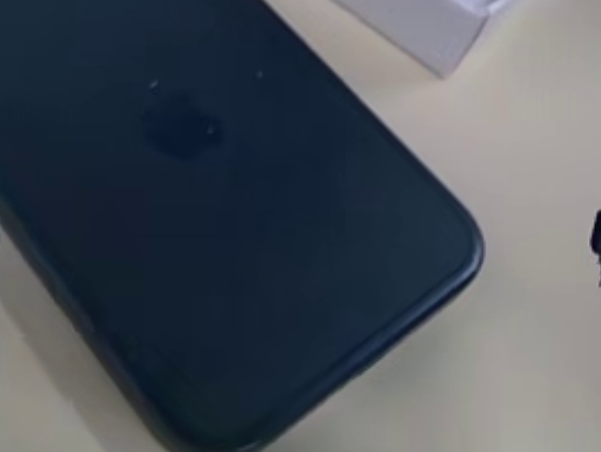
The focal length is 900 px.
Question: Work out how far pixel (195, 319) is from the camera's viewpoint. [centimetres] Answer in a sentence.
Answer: The depth is 15.0 centimetres.

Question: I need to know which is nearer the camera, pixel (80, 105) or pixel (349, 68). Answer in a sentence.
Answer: Pixel (80, 105) is closest.

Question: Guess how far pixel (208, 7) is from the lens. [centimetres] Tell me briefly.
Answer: Depth: 18.8 centimetres.

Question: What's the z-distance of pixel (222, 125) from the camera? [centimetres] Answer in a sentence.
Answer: The camera is 17.4 centimetres from pixel (222, 125).

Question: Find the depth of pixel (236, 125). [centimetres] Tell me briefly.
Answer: Around 17.5 centimetres.

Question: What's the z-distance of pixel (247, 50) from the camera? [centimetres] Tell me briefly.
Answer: Somewhere near 18.5 centimetres.

